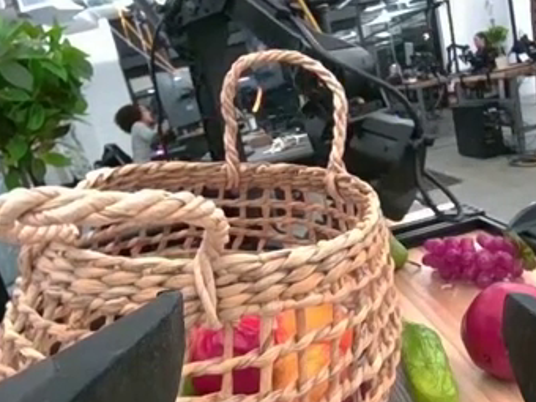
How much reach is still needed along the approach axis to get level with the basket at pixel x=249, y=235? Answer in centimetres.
36.8 cm

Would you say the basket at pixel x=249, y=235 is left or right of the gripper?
left

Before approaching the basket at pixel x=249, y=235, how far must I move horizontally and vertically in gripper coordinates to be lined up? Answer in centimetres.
left by 6.7 cm, then down by 13.1 cm

